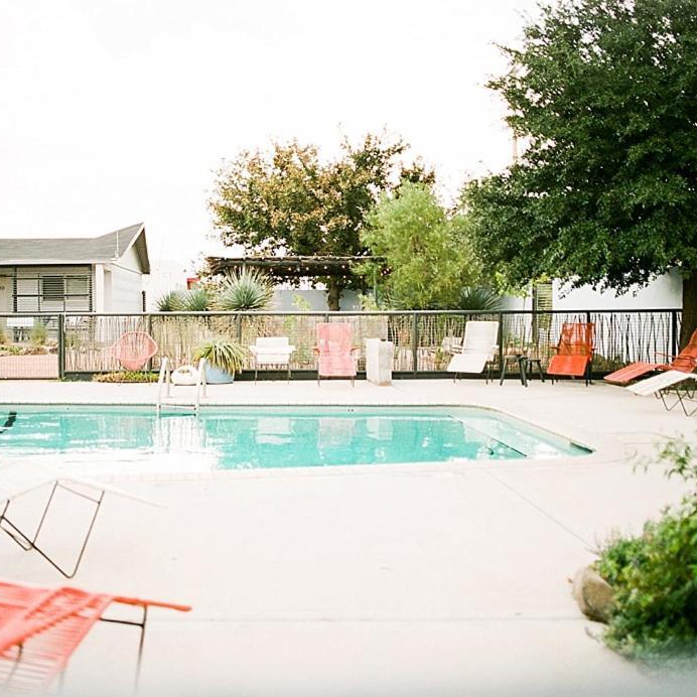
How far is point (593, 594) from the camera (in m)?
2.992
